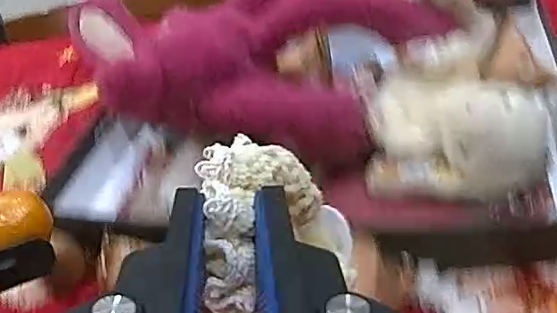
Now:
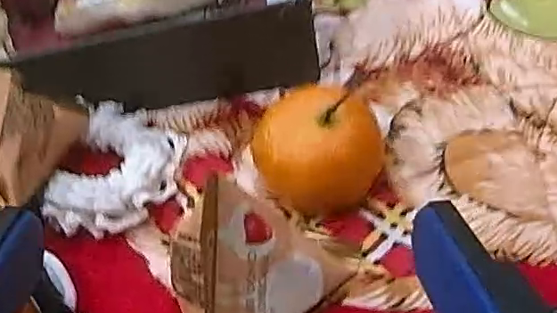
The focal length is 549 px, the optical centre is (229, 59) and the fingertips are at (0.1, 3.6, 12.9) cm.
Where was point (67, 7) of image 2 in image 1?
[382, 173]
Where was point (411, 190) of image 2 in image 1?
out of view
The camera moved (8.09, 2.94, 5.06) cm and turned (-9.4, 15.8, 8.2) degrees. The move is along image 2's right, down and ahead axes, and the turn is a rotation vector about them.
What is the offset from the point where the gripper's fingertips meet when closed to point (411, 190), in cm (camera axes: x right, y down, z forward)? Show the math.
In image 1: out of view, so can't triangulate
Depth by eye: about 15.8 cm
Right of the camera: about 5.6 cm
Down from the camera: about 4.0 cm
Offset = (right, down, depth) - fingertips = (5.6, 4.0, 15.8) - (0.1, 3.6, 12.9) = (5.5, 0.4, 2.9) cm
Would the fingertips close on that exact spot? no
